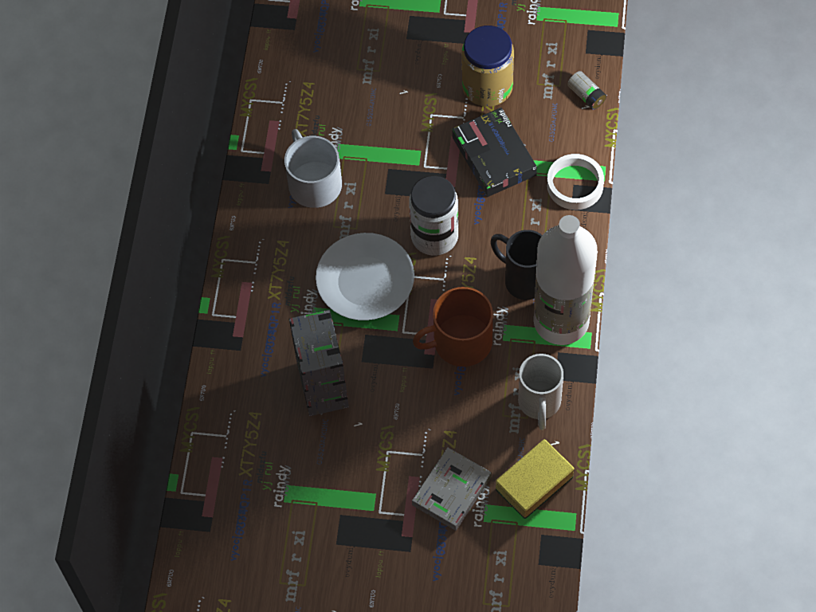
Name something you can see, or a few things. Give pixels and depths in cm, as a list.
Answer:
- mug [519,261]: 328.7 cm

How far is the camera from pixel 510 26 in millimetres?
3507

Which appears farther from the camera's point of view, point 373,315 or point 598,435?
point 598,435

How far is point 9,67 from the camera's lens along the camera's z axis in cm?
434.6

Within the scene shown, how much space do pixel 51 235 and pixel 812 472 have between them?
157.6cm

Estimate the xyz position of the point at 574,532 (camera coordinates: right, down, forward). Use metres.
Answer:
(0.251, 0.340, 3.093)

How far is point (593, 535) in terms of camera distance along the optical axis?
12.592ft

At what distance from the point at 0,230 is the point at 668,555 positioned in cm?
148.6

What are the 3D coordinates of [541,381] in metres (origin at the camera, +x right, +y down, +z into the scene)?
(0.207, 0.117, 3.203)

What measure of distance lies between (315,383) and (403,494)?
0.714ft

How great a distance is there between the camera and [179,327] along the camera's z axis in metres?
3.360

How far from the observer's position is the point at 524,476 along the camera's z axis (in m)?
3.098

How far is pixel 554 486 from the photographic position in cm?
309.1

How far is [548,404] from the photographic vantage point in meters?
3.132

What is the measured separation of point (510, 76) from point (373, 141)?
9.86 inches

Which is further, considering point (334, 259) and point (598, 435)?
point (598, 435)

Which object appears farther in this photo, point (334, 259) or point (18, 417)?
point (18, 417)

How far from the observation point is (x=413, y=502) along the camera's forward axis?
3.103m
